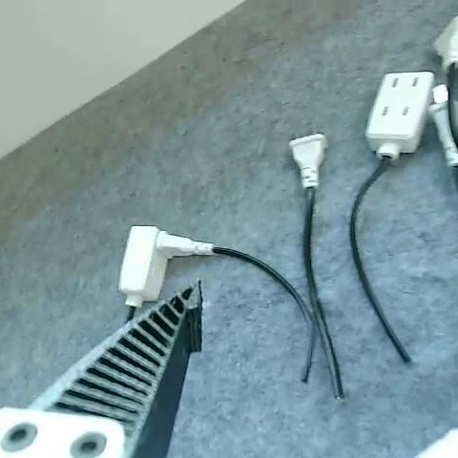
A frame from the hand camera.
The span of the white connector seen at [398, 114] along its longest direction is 55 mm.
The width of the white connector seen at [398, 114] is 31 mm.
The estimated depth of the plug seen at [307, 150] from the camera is 288 mm.
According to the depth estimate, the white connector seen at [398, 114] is 257 mm from the camera.
